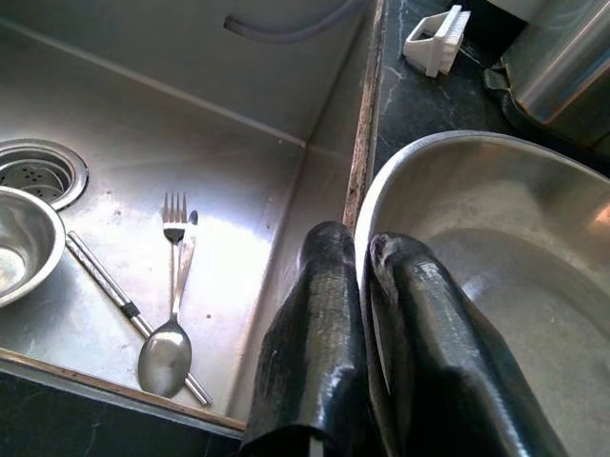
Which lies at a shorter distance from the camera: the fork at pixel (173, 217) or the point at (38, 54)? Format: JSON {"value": "fork at pixel (173, 217)"}
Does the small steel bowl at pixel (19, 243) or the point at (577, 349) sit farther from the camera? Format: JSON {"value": "small steel bowl at pixel (19, 243)"}
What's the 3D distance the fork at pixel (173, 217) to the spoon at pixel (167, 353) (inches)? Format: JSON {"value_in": 6}
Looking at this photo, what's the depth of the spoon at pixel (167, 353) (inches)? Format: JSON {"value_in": 13}
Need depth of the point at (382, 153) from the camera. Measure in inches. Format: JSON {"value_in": 7}
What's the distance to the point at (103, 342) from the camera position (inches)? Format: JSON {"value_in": 12}
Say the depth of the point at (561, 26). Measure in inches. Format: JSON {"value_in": 10}
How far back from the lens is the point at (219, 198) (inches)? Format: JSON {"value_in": 17}
